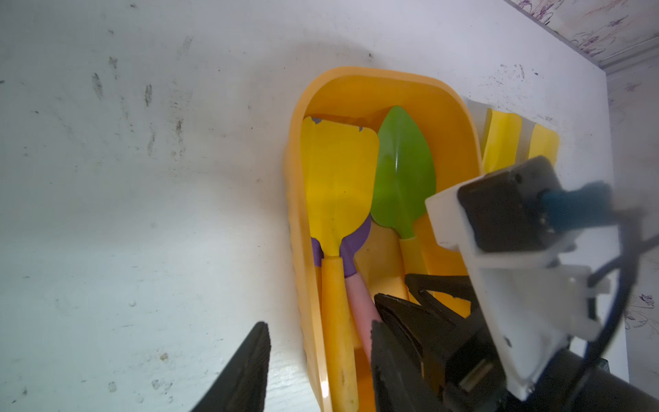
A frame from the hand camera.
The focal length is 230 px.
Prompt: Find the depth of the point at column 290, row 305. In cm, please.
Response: 18.5 centimeters.

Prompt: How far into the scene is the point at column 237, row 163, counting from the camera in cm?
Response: 17.4 centimeters.

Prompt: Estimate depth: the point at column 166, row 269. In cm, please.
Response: 15.2 centimeters.

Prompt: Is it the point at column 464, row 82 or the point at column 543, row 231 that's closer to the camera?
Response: The point at column 543, row 231.

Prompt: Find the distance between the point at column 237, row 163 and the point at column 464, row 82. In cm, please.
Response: 30.0 centimeters.

